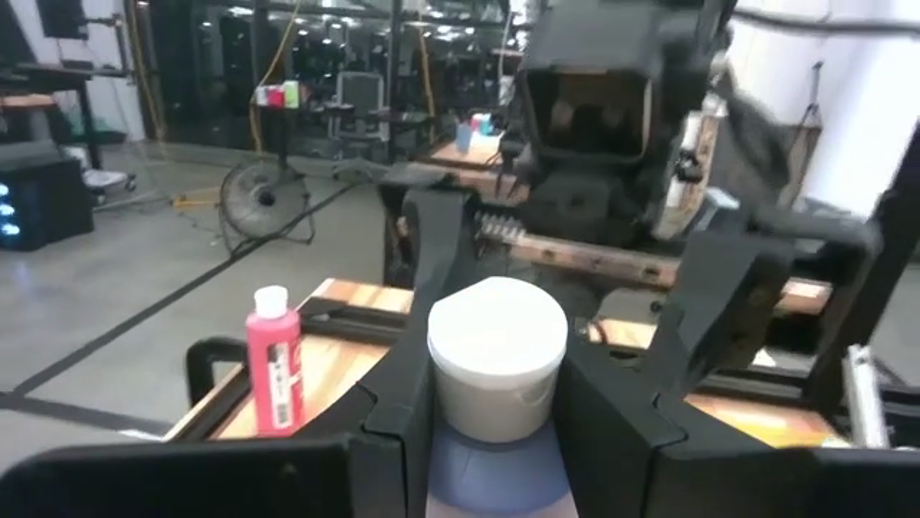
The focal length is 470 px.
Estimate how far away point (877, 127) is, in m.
3.356
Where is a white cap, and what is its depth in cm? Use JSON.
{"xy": [273, 294], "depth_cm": 45.6}
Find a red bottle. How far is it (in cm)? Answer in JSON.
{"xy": [273, 323], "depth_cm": 45.1}
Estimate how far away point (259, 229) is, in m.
3.078
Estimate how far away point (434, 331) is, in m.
0.088
